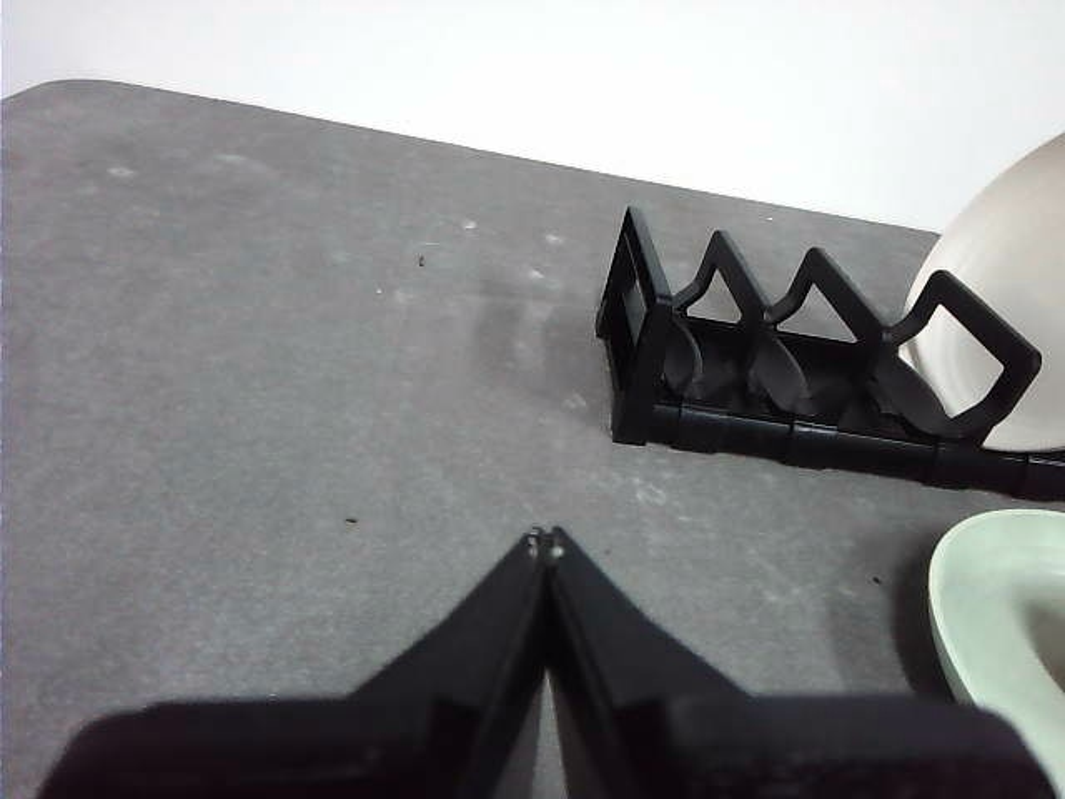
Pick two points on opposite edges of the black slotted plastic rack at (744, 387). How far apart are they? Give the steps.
True size ≈ 22.4 cm
Opposite edges: (596, 321), (1031, 381)
Size in pixels = √((1031 − 596)² + (381 − 321)²) = 439 px
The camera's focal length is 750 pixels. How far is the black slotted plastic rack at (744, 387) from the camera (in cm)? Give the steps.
Depth = focal length × true size ÷ size in pixels = 750 × 22.4 ÷ 439 = 38.3 cm
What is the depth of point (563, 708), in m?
0.106
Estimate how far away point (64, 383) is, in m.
0.321
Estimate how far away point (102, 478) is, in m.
0.282
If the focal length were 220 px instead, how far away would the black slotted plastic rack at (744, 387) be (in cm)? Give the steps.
Depth = focal length × true size ÷ size in pixels = 220 × 22.4 ÷ 439 = 11.2 cm
